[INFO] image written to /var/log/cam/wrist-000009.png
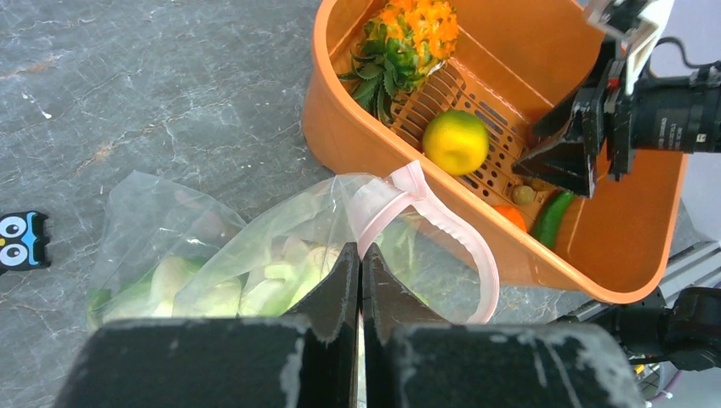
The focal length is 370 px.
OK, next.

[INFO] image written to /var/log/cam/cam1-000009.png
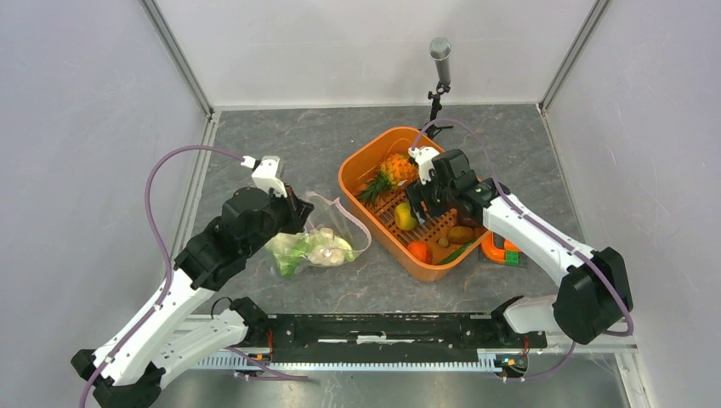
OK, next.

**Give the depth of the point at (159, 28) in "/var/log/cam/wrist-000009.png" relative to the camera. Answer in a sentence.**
The range from the camera to the point at (159, 28) in "/var/log/cam/wrist-000009.png" is 38.9 cm.

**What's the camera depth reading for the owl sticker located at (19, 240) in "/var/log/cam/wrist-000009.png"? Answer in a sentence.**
Seen from the camera, the owl sticker located at (19, 240) in "/var/log/cam/wrist-000009.png" lies at a depth of 29.4 cm.

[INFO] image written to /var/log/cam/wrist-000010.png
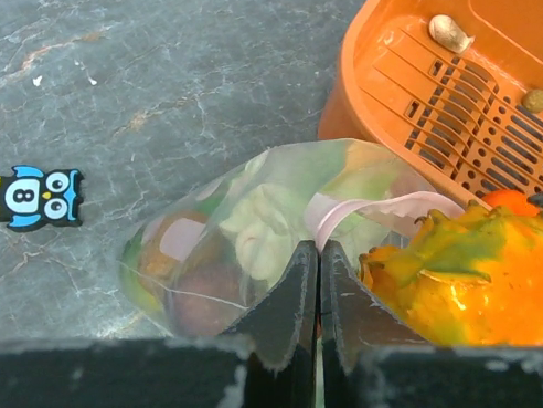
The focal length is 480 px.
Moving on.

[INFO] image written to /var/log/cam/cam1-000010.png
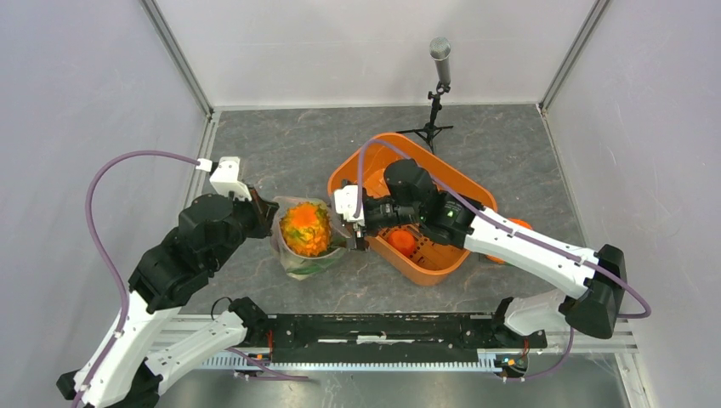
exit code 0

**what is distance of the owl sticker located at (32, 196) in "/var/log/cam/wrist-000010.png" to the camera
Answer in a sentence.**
The estimated depth of the owl sticker located at (32, 196) in "/var/log/cam/wrist-000010.png" from the camera is 42.1 cm.

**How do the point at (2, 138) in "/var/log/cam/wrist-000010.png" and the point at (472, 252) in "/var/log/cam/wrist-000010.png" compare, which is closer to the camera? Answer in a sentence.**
Between the point at (2, 138) in "/var/log/cam/wrist-000010.png" and the point at (472, 252) in "/var/log/cam/wrist-000010.png", the lens is nearest to the point at (472, 252) in "/var/log/cam/wrist-000010.png".

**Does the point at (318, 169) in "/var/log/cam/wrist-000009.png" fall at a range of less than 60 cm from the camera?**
yep

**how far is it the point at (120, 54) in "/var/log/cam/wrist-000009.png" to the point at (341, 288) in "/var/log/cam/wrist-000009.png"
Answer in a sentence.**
The point at (341, 288) in "/var/log/cam/wrist-000009.png" lies at a distance from the point at (120, 54) in "/var/log/cam/wrist-000009.png" of about 40.5 cm.

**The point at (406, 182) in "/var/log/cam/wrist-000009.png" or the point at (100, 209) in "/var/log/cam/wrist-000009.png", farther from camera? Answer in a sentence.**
When the point at (406, 182) in "/var/log/cam/wrist-000009.png" and the point at (100, 209) in "/var/log/cam/wrist-000009.png" are compared by camera distance, the farther is the point at (100, 209) in "/var/log/cam/wrist-000009.png".

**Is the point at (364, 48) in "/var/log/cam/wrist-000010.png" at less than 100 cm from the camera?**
yep

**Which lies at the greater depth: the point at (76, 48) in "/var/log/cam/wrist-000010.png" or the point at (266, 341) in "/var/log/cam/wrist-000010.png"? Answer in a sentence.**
Seen from the camera, of the point at (76, 48) in "/var/log/cam/wrist-000010.png" and the point at (266, 341) in "/var/log/cam/wrist-000010.png" the further one is the point at (76, 48) in "/var/log/cam/wrist-000010.png".

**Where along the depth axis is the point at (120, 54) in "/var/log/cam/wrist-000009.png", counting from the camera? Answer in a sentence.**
Looking through the camera, the point at (120, 54) in "/var/log/cam/wrist-000009.png" is about 36.9 cm away.

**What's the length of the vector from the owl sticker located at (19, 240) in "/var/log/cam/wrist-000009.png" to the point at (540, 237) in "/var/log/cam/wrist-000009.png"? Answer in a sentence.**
The 3D distance between the owl sticker located at (19, 240) in "/var/log/cam/wrist-000009.png" and the point at (540, 237) in "/var/log/cam/wrist-000009.png" comes to 51.8 cm.

